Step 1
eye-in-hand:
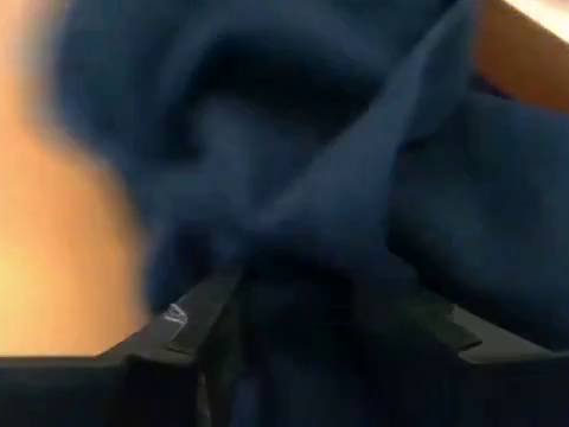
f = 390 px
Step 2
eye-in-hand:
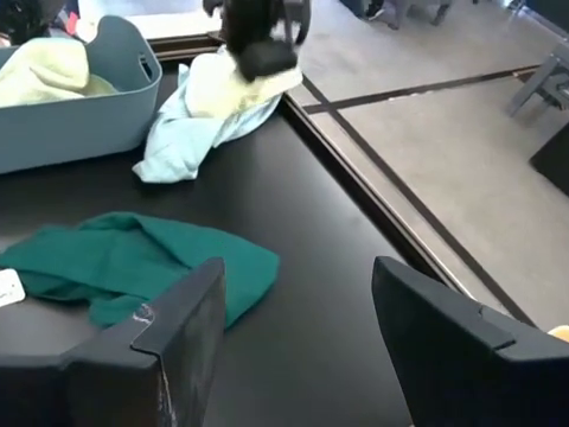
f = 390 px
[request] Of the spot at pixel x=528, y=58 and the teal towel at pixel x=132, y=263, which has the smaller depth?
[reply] the teal towel at pixel x=132, y=263
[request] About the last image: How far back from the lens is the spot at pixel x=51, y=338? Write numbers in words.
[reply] fifteen inches
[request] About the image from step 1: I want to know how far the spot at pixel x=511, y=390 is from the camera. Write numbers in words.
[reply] two inches
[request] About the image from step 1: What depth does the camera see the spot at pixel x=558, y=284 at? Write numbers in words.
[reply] four inches
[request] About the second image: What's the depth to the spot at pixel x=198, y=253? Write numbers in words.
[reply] seventeen inches
